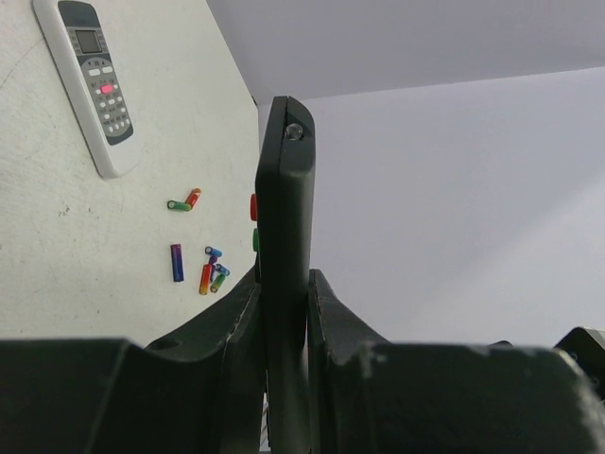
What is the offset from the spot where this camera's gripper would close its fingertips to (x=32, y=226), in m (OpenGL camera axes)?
(-0.165, 0.020, -0.083)

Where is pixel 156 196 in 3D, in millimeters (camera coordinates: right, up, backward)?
(-153, 37, -395)

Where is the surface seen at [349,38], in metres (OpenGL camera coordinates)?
(0.100, 0.395, -0.756)

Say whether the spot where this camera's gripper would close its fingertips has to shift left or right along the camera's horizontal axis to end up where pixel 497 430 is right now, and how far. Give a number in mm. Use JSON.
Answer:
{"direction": "right", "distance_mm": 21}

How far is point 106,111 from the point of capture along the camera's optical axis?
0.955 feet

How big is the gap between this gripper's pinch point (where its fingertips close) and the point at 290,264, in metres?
0.05

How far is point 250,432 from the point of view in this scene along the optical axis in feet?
0.30

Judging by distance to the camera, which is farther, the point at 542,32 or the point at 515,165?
the point at 515,165

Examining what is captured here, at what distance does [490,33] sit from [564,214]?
0.43 meters

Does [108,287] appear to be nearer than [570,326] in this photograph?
Yes

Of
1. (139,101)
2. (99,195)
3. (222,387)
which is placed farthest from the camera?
(139,101)

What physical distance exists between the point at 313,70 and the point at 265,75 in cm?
11.3

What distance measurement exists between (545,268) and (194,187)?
30.57 inches

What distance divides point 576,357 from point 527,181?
74.4cm

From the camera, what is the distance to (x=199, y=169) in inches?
20.71

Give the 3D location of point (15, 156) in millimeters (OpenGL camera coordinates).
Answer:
(-174, 46, -224)

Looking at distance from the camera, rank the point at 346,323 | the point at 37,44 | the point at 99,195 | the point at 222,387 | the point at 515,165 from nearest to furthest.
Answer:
the point at 222,387, the point at 346,323, the point at 37,44, the point at 99,195, the point at 515,165

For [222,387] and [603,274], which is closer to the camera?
[222,387]

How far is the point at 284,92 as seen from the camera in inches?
37.01

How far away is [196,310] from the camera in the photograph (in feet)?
1.54

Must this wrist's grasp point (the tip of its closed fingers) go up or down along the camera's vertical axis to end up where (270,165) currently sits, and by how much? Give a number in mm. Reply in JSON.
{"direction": "up", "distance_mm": 32}

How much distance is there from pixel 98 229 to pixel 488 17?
2.605 ft

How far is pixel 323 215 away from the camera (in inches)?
35.95

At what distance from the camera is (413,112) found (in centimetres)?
93.6

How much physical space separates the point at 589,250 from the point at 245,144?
0.80 m

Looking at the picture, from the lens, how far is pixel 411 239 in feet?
2.87

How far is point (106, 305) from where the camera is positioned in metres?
0.30
